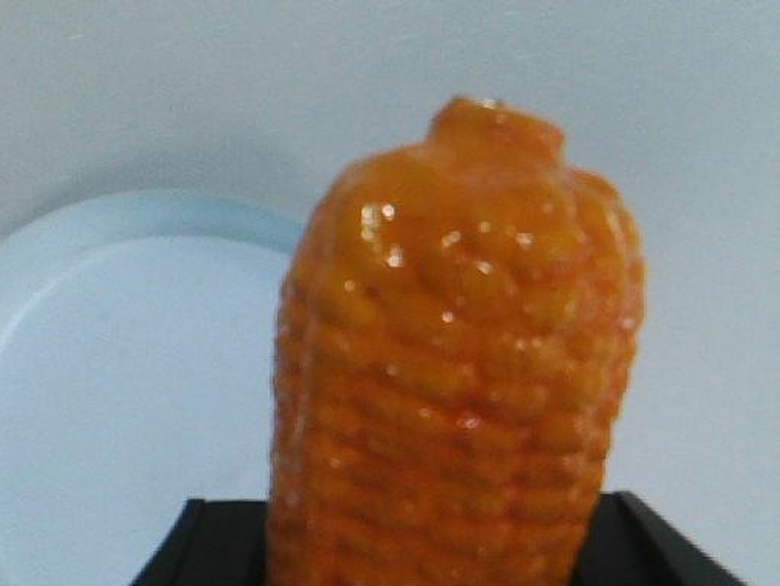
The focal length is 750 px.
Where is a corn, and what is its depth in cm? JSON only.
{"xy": [458, 318], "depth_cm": 7.7}
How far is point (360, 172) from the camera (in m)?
0.081
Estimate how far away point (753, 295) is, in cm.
22.8
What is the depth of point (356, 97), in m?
0.229
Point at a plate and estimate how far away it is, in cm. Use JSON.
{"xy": [91, 368], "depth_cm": 24.5}
